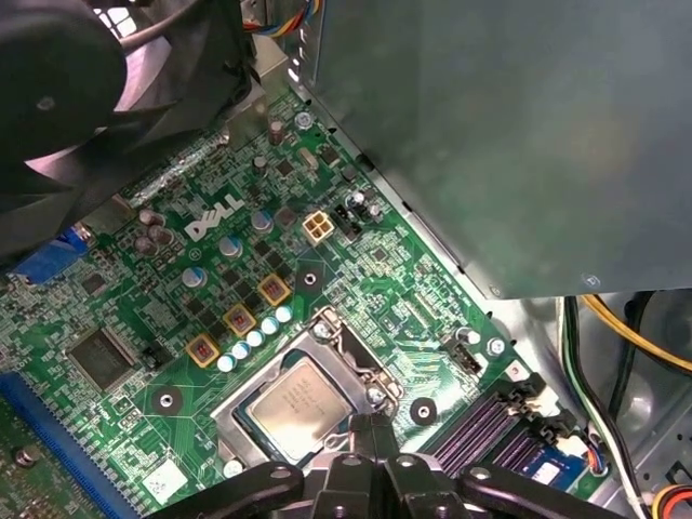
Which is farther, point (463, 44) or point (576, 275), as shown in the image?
point (576, 275)

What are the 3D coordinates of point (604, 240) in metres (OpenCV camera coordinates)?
(0.070, -0.006, 0.114)

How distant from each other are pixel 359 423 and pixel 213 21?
12.8 cm

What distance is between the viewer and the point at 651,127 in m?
0.08

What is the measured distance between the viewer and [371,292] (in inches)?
7.40

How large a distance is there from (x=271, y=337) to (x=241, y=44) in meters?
0.11

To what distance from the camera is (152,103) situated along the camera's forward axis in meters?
0.12

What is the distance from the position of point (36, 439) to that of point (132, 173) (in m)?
0.10

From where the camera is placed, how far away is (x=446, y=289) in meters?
0.19

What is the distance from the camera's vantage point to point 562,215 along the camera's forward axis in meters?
0.12

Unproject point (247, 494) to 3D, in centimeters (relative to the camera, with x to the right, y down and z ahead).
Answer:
(-2.2, 5.0, 9.3)

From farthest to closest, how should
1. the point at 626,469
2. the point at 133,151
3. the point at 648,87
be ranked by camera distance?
1. the point at 626,469
2. the point at 133,151
3. the point at 648,87

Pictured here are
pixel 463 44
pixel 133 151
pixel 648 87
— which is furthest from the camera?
pixel 133 151

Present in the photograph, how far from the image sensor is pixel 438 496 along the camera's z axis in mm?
92

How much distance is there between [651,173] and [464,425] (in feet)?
0.43

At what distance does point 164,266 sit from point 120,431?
0.07m

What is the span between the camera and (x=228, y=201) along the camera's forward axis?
18.4cm

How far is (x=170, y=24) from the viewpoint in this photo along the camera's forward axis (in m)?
0.10

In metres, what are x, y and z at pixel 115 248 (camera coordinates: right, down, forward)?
(-0.095, -0.007, 0.175)

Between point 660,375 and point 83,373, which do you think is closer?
point 83,373

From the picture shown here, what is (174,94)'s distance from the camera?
123 mm

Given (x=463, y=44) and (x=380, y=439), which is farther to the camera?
(x=380, y=439)

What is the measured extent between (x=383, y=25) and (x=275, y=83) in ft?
0.22
